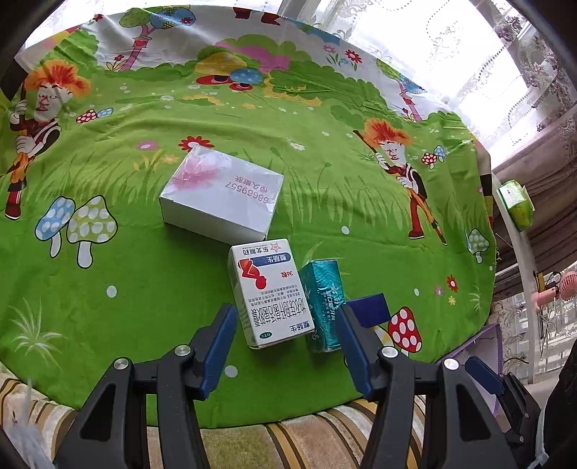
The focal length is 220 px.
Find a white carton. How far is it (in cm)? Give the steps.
Location: (269, 295)
Edge pixels: (253, 243), (282, 341)
Apparent size = √((282 − 253)² + (341 − 243)²) = 102 px
Actual size ≈ 6.6 cm
Depth = focal length × actual size ÷ apparent size = 220 × 6.6 ÷ 102 = 14.2 cm
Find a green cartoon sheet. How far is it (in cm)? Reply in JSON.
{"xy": [381, 188], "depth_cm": 29.4}
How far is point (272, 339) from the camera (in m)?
0.13
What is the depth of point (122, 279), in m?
0.14
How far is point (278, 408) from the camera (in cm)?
14.3
